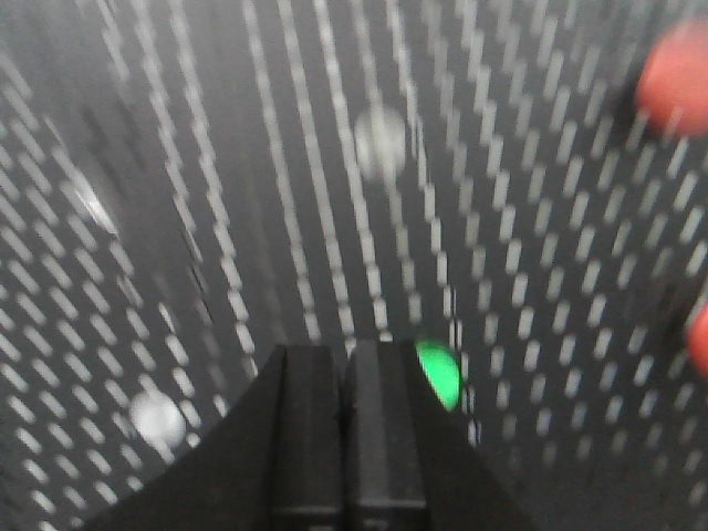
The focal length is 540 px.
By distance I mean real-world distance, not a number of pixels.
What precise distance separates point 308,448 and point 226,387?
183 millimetres

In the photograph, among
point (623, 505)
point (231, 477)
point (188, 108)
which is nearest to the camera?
point (231, 477)

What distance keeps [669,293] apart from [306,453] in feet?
0.735

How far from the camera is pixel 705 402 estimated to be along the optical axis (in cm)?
25.0

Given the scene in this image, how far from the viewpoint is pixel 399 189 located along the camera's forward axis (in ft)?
0.792

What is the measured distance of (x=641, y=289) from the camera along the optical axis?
24.5cm

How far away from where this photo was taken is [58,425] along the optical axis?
0.258 m

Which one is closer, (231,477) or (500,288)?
(231,477)

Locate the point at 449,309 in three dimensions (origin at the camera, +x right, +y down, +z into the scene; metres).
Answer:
(0.049, 0.030, 0.246)

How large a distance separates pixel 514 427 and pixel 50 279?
22.2cm

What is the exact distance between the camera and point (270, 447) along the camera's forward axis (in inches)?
2.96

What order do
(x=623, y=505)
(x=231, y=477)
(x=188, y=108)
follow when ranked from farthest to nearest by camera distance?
1. (x=623, y=505)
2. (x=188, y=108)
3. (x=231, y=477)

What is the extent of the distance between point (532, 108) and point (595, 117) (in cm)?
2.7

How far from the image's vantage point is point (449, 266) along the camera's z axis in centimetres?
24.4

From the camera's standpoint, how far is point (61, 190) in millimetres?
240

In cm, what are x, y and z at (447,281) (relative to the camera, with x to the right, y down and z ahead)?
(4.7, 1.8, 24.5)

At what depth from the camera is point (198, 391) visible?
0.254m

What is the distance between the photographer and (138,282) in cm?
25.1

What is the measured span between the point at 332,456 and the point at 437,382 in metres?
0.170

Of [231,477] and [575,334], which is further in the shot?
[575,334]

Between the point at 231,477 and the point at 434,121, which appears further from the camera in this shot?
the point at 434,121

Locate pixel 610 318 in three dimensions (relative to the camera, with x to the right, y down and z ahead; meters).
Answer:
(0.120, 0.034, 0.247)
